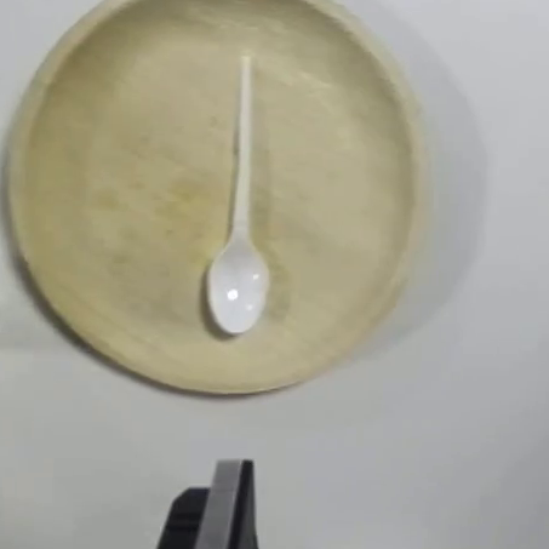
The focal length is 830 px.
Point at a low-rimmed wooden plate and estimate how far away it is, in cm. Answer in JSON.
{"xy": [131, 195], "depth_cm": 50.4}
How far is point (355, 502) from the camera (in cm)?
60.9
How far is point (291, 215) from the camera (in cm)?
52.0
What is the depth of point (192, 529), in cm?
13.0
